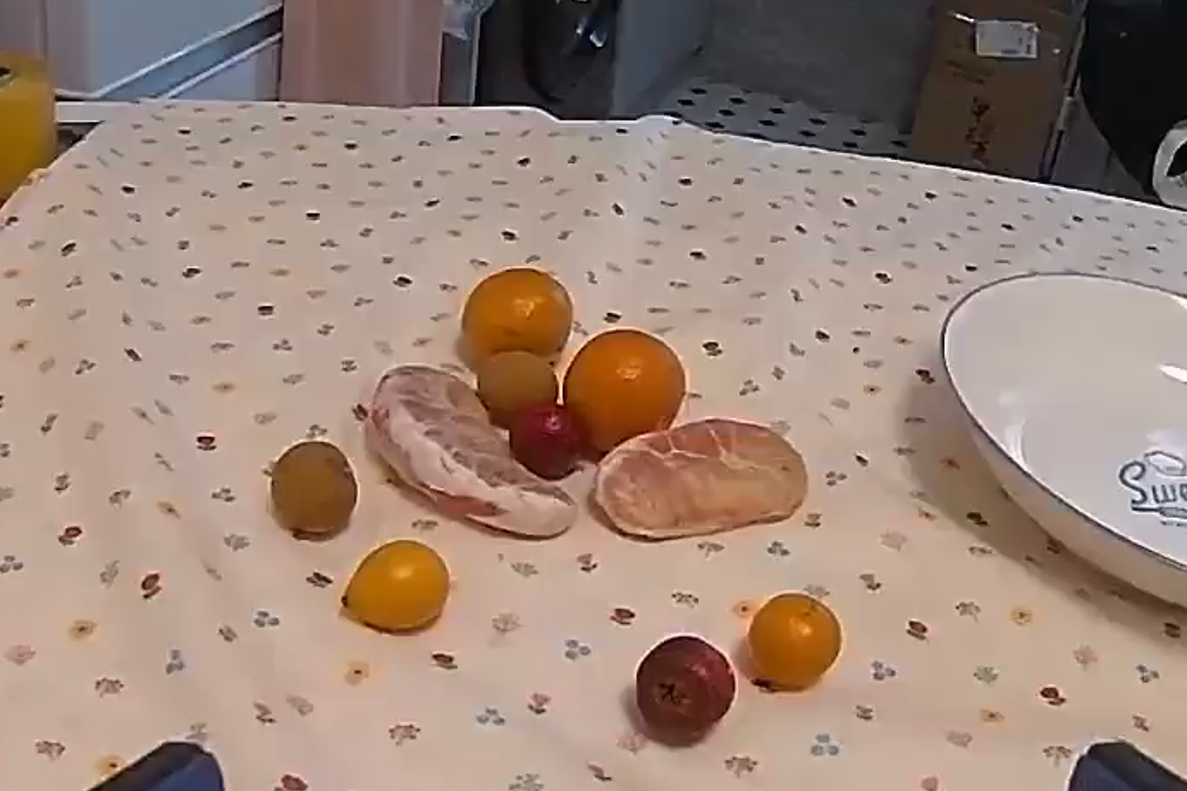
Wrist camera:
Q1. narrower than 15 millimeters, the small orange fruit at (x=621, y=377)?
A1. No

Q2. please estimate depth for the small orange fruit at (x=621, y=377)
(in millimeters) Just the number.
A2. 411

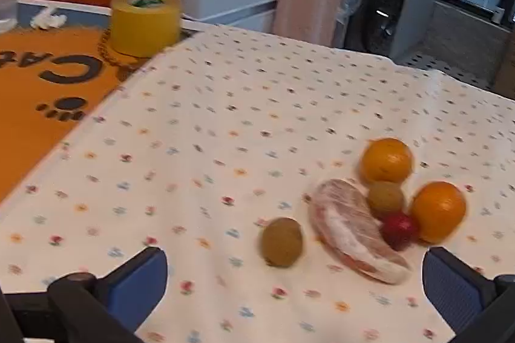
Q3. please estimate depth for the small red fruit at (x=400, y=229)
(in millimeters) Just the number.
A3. 274

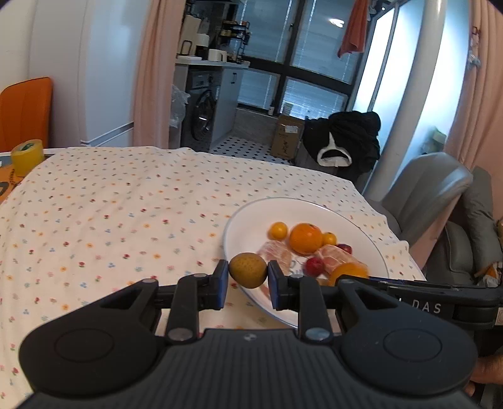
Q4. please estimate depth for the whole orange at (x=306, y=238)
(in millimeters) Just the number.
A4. 281

